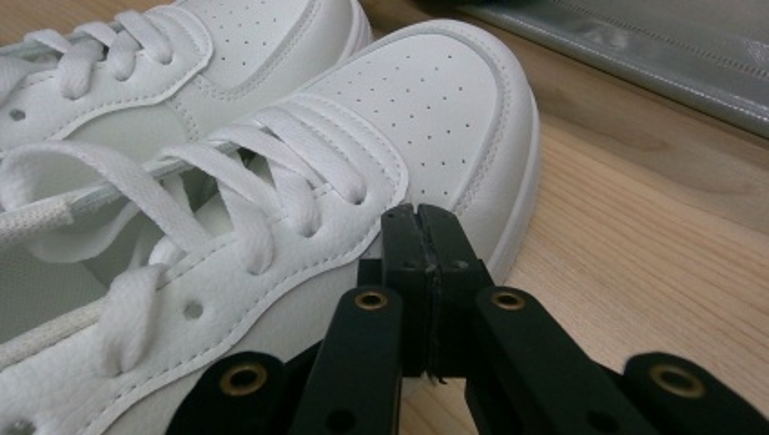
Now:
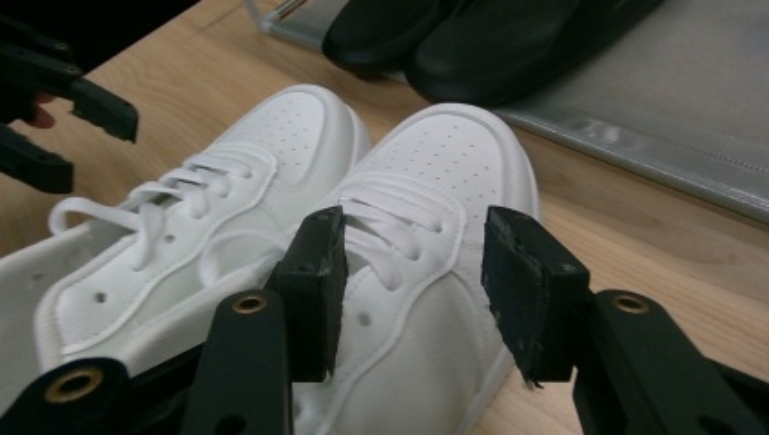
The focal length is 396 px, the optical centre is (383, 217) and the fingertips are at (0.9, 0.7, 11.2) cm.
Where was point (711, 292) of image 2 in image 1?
[721, 227]
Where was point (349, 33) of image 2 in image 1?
out of view
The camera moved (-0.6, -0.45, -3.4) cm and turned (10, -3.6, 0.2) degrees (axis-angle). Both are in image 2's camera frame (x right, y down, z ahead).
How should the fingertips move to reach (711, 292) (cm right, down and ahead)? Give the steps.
In image 1: (721, 227)
Lens distortion: small
Without the rotation = (721, 227) rotated by (-10, 3.6, -0.2) degrees = (774, 299)
Parallax in x = 774 − 711 = 63 px
Pixels from centre = 774 − 383 = 391 px
Depth = (focal length × move right − pixels from centre × move ahead) / parallax = (396 × (-0.6) − 391 × (-3.4)) / 63 = (-237.6 − (-1329.4)) / 63 = 1091.8 / 63 = 17.3 cm
Right of the camera ≈ 14.5 cm
Down from the camera ≈ 3.4 cm
Offset = (right, down, depth) − fingertips = (14.5, 3.4, 17.3) − (0.9, 0.7, 11.2) = (13.6, 2.7, 6.1) cm
Between the fingers? no
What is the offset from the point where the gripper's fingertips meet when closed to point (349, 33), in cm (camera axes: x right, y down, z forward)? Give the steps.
In image 1: out of view, so can't triangulate
Depth by eye ≈ 29.8 cm
Right of the camera = (x − centre x) × depth / focal length = (349 − 383) × 29.8 / 396 = -2.6 cm
Down from the camera = (y − centre y) × depth / focal length = (33 − 217) × 29.8 / 396 = -13.8 cm
Offset = (right, down, depth) − fingertips = (-2.6, -13.8, 29.8) − (0.9, 0.7, 11.2) = (-3.5, -14.5, 18.6) cm
Between the fingers? no
